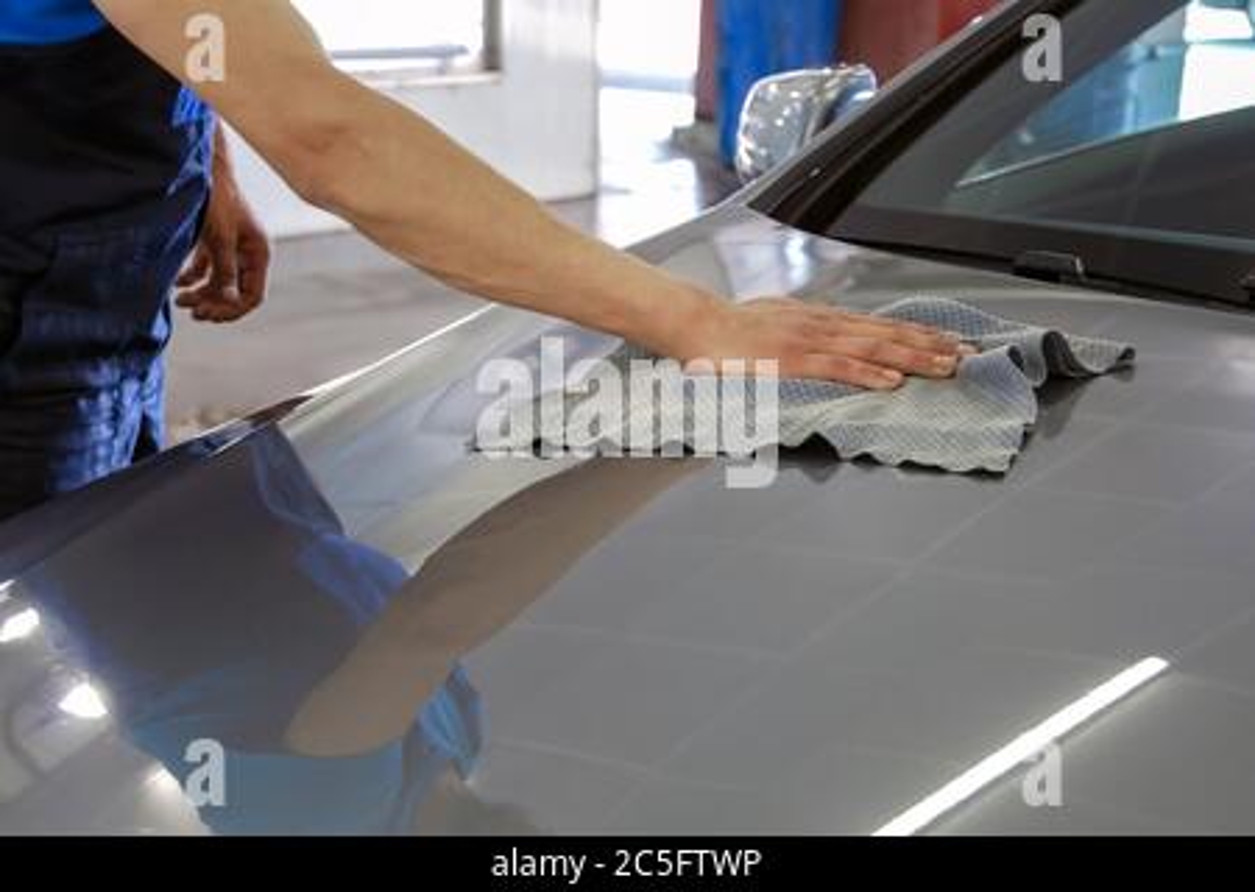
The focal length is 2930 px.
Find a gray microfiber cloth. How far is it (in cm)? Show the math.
Pixel: (893, 416)
Endpoints: (508, 433), (1133, 355)
Apparent span = sqrt((1133 - 508)^2 + (433 - 355)^2) = 630 px
Real span ≈ 39.0 cm
Depth = focal length * real span / apparent span = 2930 * 39.0 / 630 = 181.4 cm
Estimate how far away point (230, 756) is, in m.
1.513
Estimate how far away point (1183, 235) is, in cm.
201.7
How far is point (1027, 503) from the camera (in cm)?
170.7
